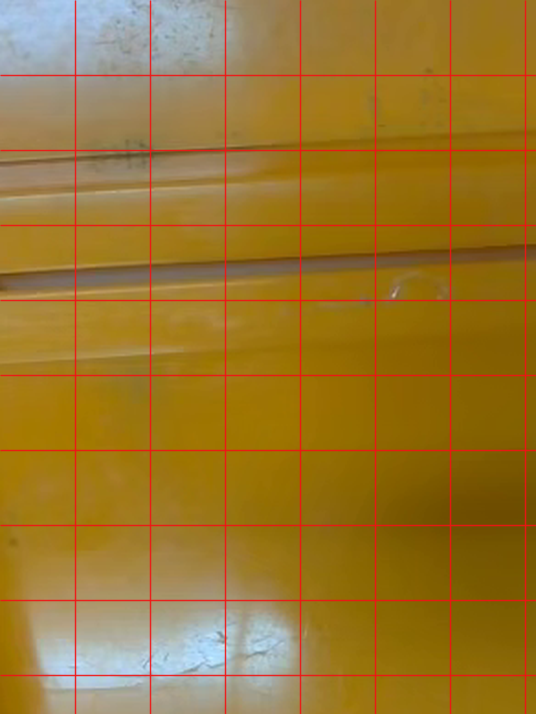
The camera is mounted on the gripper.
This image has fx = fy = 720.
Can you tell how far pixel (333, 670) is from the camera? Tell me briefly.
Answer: Looks like 24.2 centimetres.
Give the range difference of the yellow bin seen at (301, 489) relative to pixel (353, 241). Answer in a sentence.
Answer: The yellow bin seen at (301, 489) is farther by 8.4 centimetres.
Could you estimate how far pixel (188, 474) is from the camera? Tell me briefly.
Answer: Approximately 22.2 centimetres.
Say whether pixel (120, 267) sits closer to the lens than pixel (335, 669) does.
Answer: yep
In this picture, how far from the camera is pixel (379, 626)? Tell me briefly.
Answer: Approximately 23.6 centimetres.
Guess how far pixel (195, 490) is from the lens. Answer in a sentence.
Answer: It's about 22.4 centimetres away.
